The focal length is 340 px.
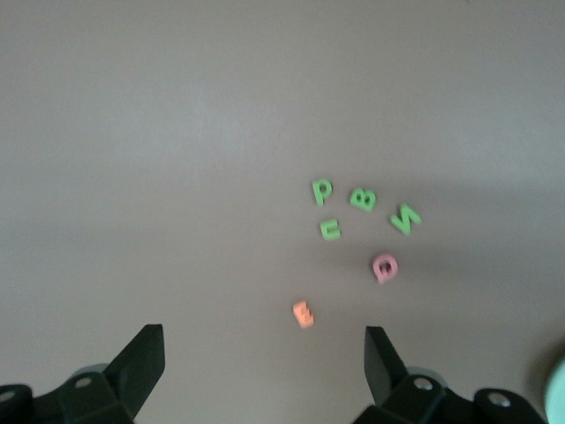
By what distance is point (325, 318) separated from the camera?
1.650ft

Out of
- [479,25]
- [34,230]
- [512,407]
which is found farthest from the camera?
[34,230]

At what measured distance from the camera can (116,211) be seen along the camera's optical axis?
0.502m

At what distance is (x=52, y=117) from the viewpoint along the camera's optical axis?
1.594 feet

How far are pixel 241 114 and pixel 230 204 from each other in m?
0.125

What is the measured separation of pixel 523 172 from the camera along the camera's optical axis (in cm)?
44.6

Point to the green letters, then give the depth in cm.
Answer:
(363, 199), 46.3 cm

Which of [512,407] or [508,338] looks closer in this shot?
[512,407]

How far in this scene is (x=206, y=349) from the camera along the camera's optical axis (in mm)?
528

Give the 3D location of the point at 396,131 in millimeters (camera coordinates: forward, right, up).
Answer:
(451, 147, 112)

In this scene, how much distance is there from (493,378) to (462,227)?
234 mm

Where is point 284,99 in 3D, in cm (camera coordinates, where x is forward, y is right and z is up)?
(45.6, -0.1, 15.5)

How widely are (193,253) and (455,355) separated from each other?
411 millimetres

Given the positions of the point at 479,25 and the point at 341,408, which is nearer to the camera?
the point at 479,25

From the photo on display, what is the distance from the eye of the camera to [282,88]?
454mm

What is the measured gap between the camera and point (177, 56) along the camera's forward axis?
1.501ft

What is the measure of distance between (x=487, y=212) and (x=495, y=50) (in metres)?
0.205

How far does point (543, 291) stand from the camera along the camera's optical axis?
470 millimetres
